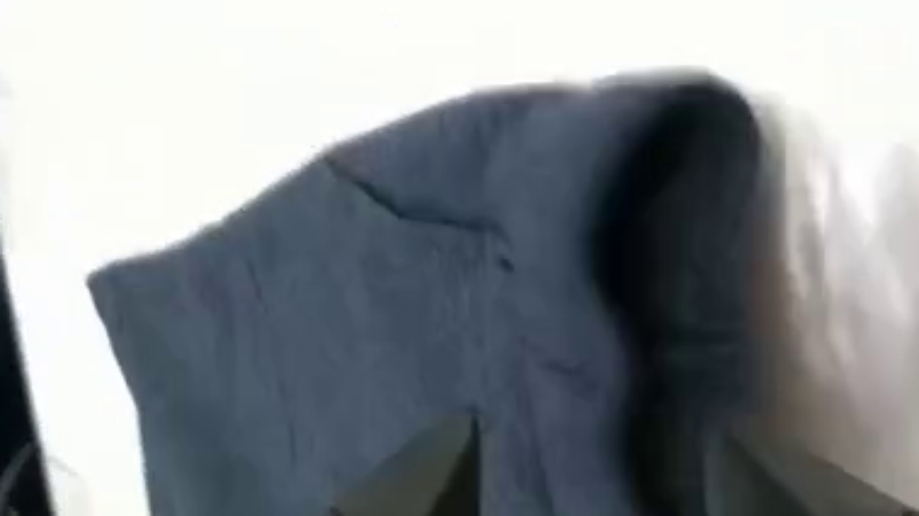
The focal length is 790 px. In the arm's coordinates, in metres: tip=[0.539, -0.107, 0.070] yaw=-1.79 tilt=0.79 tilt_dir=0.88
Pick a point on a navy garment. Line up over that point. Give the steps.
Navy garment: at (491, 267)
Spot straight below the gripper: (776, 398)
Offset right in the image ≈ -0.062 m
Offset up in the image ≈ 0.026 m
Image right, in the arm's axes = (cos(yaw), sin(yaw)) = (cos(-1.79), sin(-1.79)) = (-0.217, -0.976)
Image up, in the arm's axes = (-sin(yaw), cos(yaw)) = (0.976, -0.217)
Move = offset right × image right + offset up × image up = -0.062 × (-0.217, -0.976) + 0.026 × (0.976, -0.217) = (0.039, 0.055) m
New position = tip + move = (0.539, -0.107) + (0.039, 0.055) = (0.578, -0.052) m
Length of the move = √(0.039² + 0.055²) = 0.067 m
Lined up before the move (within 0.02 m)? 0.067 ≥ 0.02, so no
